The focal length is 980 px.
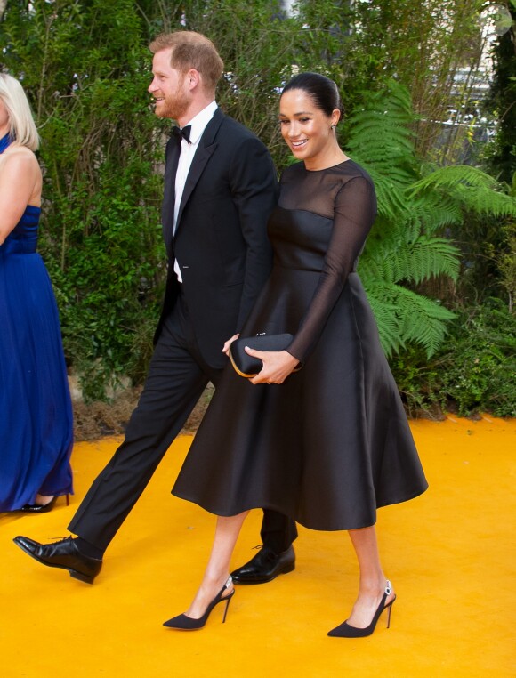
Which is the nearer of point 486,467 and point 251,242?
point 251,242

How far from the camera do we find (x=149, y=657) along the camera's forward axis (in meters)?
3.40

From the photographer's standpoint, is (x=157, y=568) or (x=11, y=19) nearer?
(x=157, y=568)

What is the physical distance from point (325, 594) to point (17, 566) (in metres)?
1.32

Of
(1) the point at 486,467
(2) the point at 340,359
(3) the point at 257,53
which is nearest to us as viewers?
(2) the point at 340,359

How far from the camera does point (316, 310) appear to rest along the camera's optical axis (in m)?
3.26

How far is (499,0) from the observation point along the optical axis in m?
7.89

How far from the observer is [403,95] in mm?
7004

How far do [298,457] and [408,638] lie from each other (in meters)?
0.79

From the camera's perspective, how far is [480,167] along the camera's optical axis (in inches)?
324

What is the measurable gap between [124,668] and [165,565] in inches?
36.4

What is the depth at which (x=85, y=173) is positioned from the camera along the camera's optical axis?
652 centimetres

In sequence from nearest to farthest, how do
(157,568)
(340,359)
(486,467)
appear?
1. (340,359)
2. (157,568)
3. (486,467)

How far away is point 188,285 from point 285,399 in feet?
2.10

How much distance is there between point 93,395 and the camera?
647 cm

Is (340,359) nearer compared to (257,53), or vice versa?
(340,359)

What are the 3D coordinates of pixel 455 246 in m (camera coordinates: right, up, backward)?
(1.50, 0.70, -7.45)

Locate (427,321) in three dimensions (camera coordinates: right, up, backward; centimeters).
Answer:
(113, 12, -654)

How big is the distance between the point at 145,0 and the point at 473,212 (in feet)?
9.40

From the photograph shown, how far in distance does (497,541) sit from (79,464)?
7.68 feet

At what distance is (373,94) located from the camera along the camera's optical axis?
7.01 m

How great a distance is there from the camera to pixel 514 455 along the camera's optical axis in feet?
19.6

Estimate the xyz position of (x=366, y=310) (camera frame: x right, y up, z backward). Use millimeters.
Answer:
(382, 99, -3471)
